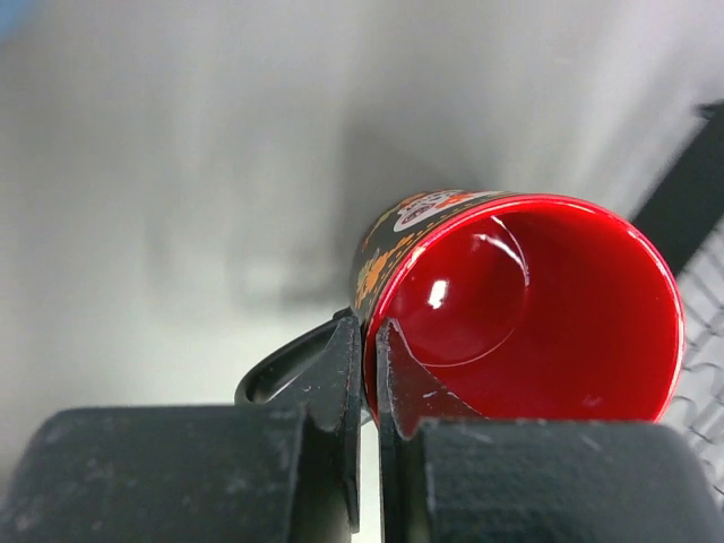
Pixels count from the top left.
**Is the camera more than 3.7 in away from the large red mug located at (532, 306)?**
Yes

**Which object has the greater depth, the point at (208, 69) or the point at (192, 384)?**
point at (192, 384)

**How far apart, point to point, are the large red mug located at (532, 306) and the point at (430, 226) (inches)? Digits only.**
4.1

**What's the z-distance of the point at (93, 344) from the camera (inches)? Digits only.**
8.4

